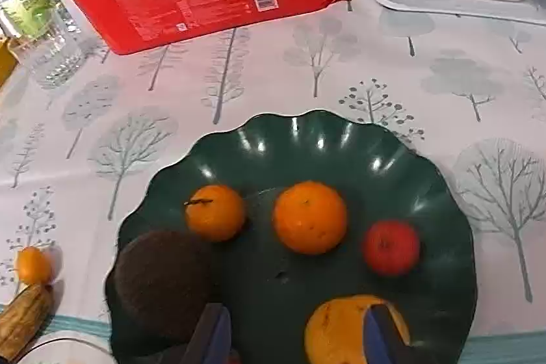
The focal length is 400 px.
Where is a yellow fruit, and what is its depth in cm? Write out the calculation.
Position in the image: (213, 207)
Endpoints: (185, 213), (245, 213)
Span in pixels = 245 − 185 = 60 px
Actual span ≈ 4.0 cm
Depth = focal length × actual span ÷ span in pixels = 400 × 4.0 ÷ 60 = 26.7 cm
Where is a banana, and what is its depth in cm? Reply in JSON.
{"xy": [25, 313], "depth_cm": 25.5}
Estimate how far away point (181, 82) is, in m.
0.38
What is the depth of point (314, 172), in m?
0.28
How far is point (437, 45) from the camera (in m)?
0.34
